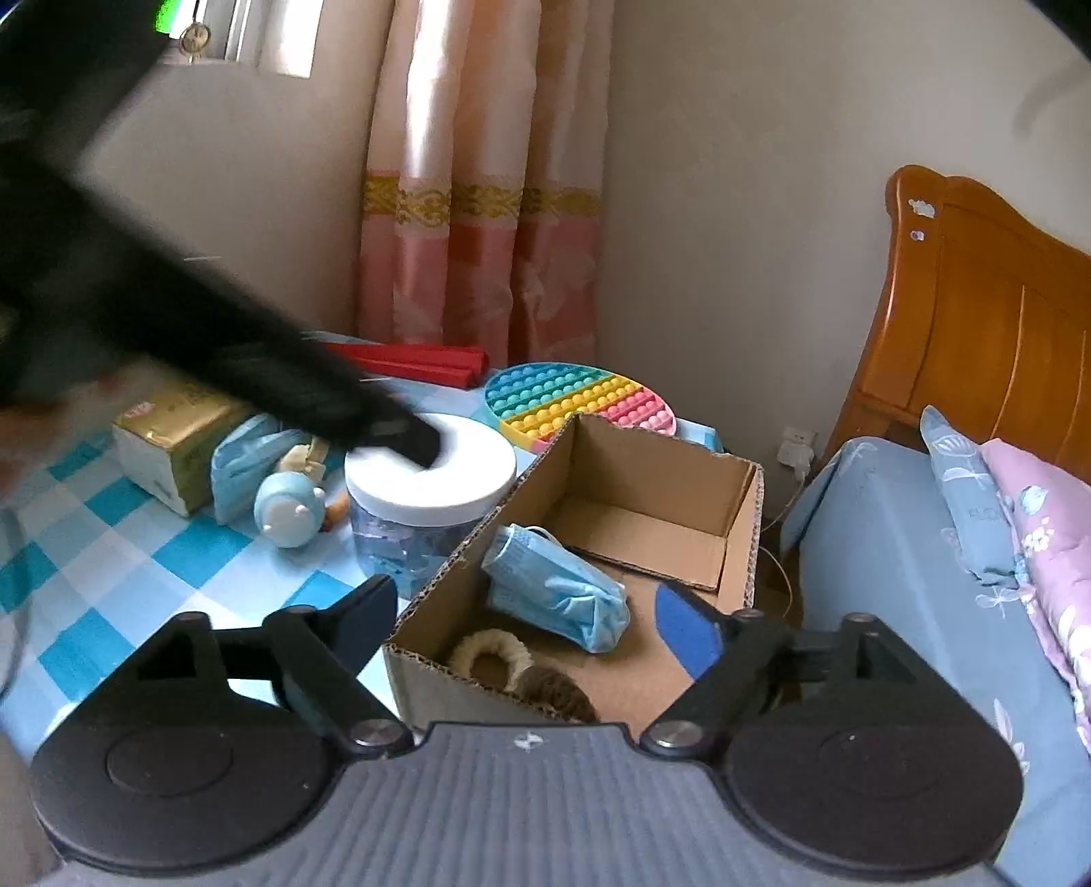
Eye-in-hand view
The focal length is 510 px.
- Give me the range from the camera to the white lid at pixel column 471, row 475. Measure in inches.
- ~10.7 inches.
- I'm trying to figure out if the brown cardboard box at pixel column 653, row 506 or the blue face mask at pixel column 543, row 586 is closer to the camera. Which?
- The blue face mask.
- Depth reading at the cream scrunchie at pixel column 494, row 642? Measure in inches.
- ~9.5 inches.
